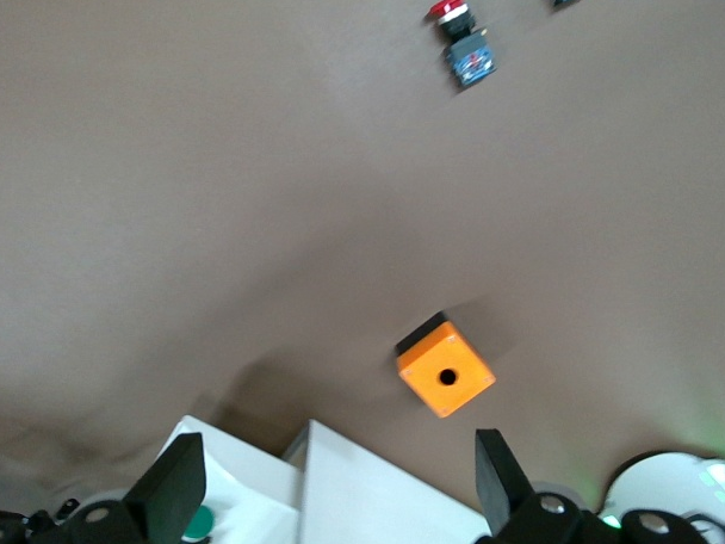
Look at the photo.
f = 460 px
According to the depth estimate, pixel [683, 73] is 18 inches from the camera.
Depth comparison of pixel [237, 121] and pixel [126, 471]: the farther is pixel [126, 471].
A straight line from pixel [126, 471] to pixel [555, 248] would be 23 inches long.
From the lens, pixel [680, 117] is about 19 inches away.
